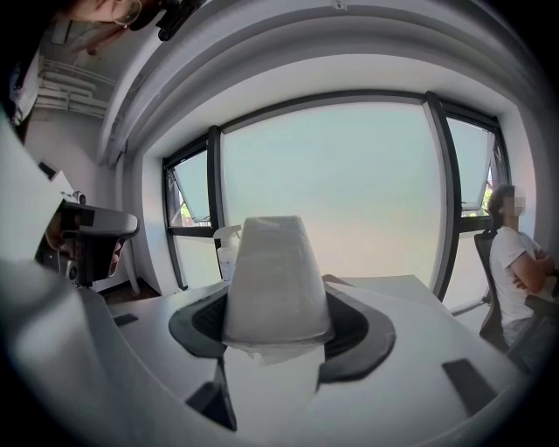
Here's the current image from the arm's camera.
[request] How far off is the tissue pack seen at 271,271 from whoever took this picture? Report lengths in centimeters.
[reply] ~9.6 cm.
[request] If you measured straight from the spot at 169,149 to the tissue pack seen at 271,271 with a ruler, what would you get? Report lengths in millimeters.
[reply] ~1724 mm.
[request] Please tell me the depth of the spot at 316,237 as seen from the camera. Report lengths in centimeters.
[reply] ~83.1 cm.
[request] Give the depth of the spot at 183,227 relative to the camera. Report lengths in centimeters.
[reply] ~120.0 cm.
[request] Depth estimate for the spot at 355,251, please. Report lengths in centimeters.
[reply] ~75.5 cm.
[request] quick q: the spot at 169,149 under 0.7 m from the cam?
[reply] Nope.
